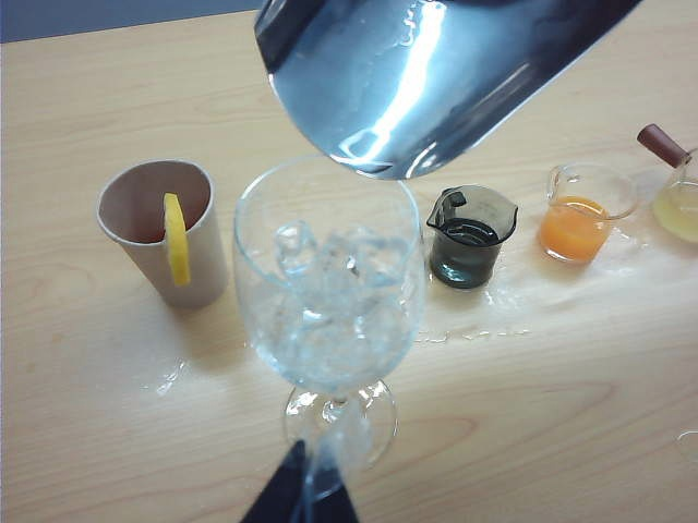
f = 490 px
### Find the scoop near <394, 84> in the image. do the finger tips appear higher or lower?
lower

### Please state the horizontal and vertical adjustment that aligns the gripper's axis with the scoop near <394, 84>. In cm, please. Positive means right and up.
[2.0, 5.1]

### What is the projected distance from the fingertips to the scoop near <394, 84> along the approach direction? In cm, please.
11.2

